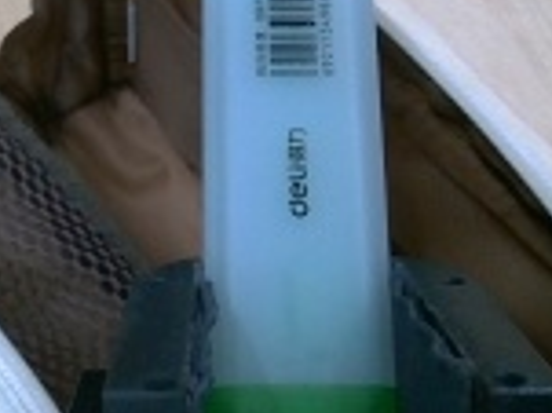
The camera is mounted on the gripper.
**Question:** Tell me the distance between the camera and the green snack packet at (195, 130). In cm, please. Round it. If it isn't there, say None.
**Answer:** None

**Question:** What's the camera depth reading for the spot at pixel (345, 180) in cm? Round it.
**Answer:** 9

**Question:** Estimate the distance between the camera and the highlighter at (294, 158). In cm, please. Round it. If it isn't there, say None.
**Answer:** 9

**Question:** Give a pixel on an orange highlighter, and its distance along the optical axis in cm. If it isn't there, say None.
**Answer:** None

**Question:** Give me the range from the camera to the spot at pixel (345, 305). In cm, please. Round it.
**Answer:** 8

